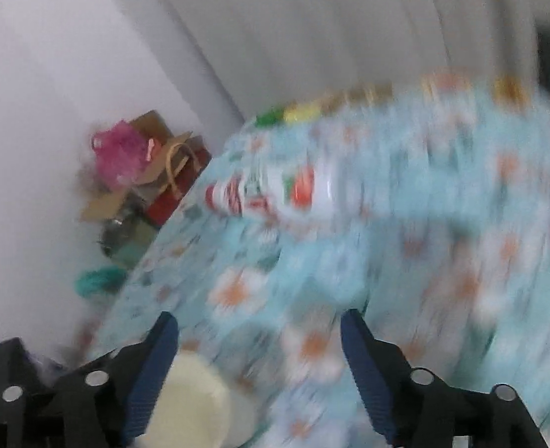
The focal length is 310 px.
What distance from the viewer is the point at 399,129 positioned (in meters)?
0.316

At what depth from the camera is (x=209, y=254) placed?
1.051ft

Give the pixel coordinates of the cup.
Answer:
[187,417]

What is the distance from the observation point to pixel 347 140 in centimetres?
34.1

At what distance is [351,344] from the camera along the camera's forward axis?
10.0 centimetres

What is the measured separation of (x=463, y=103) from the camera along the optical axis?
0.295 meters

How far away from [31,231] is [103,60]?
0.770 meters

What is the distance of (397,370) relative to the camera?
0.077 metres

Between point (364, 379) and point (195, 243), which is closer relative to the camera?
point (364, 379)

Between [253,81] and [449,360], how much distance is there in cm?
113.3

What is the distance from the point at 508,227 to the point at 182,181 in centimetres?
104.3

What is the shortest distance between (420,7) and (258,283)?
0.948 metres

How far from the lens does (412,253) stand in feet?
0.743

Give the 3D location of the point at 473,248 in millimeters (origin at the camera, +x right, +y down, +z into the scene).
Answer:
(154, 17, 201)

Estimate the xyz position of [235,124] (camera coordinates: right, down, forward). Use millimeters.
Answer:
(-163, -422, 1246)

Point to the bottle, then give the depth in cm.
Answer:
[274, 191], 32.8 cm

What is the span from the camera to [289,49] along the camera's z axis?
941mm

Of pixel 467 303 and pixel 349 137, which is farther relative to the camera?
pixel 349 137

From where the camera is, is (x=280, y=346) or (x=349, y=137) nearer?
(x=280, y=346)
